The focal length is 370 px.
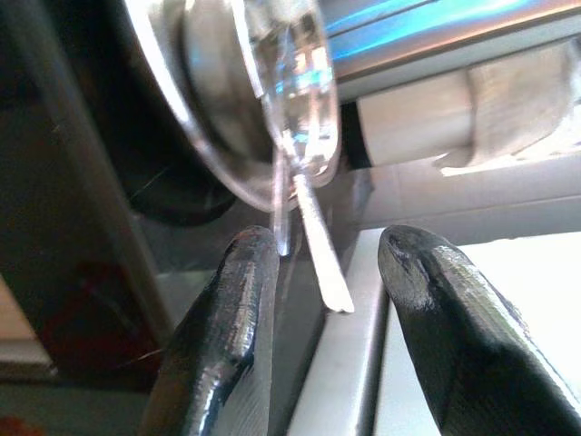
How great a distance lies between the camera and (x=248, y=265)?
0.07m

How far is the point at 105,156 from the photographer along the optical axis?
0.473 feet

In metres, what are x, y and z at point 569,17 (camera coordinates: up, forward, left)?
(0.149, 0.272, -0.210)

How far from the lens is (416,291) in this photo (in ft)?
0.25

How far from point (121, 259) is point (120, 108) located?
0.07m

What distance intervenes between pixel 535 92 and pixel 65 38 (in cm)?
48.5

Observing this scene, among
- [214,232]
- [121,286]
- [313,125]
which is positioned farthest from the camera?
[313,125]

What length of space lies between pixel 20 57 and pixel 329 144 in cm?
16.9

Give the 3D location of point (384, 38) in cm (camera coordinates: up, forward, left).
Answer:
(15.5, 31.6, -8.2)

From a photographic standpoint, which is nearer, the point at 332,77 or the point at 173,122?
the point at 173,122

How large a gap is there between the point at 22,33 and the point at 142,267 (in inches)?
3.89

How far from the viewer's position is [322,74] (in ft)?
0.83

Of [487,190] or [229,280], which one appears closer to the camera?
[229,280]

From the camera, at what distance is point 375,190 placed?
0.71 metres

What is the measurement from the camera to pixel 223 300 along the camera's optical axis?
65mm

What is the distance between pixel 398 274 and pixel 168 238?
11.7 cm

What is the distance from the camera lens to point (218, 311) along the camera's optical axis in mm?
63

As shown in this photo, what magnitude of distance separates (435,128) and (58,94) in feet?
1.47

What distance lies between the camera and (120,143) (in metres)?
0.15

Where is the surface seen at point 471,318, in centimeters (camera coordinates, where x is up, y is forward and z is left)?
(-1.7, 6.0, -3.0)

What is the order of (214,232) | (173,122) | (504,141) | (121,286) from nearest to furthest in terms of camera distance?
(173,122)
(121,286)
(214,232)
(504,141)

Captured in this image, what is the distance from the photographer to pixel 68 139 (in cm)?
14.2
